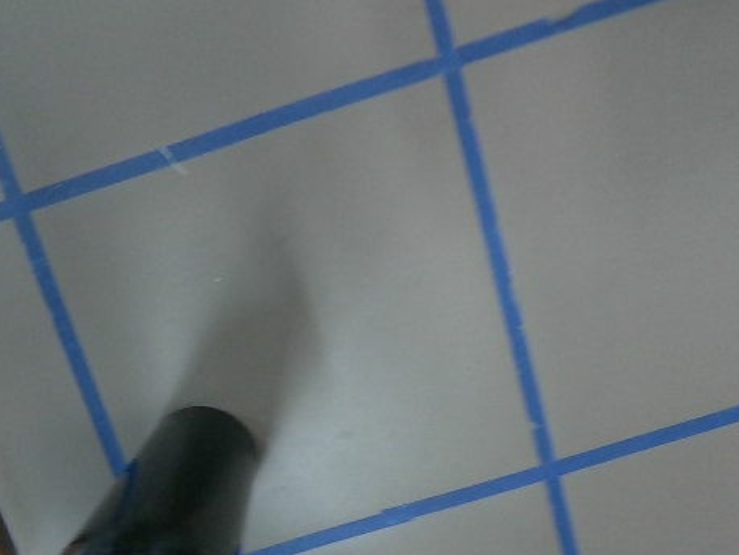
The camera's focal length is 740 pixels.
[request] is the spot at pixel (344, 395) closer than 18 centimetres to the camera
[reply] No
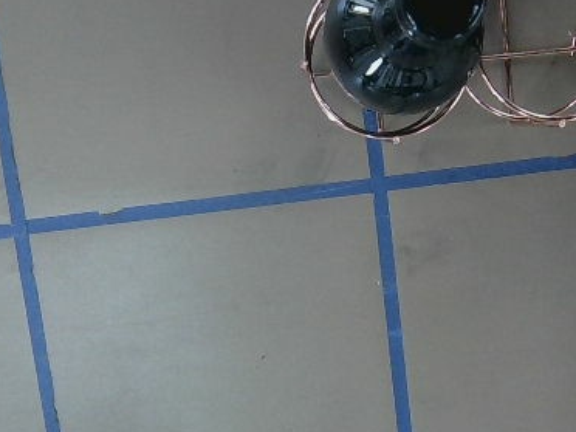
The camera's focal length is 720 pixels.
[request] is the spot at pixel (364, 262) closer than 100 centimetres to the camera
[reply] Yes
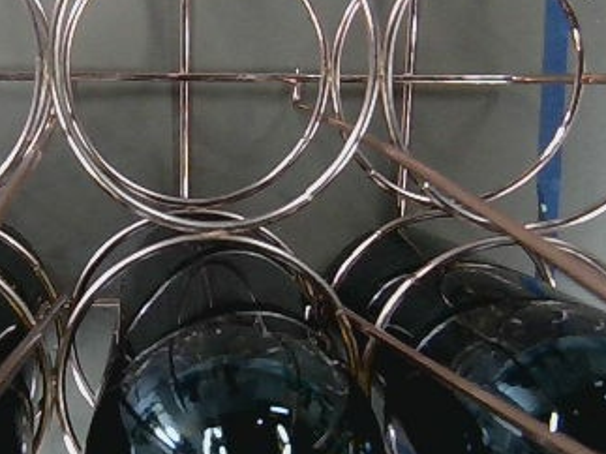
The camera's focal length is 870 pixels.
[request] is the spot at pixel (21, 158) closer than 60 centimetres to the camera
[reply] Yes
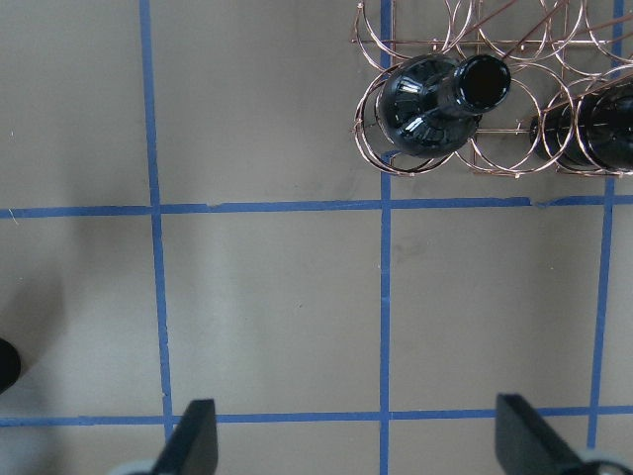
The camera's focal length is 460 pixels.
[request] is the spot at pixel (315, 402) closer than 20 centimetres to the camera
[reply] No
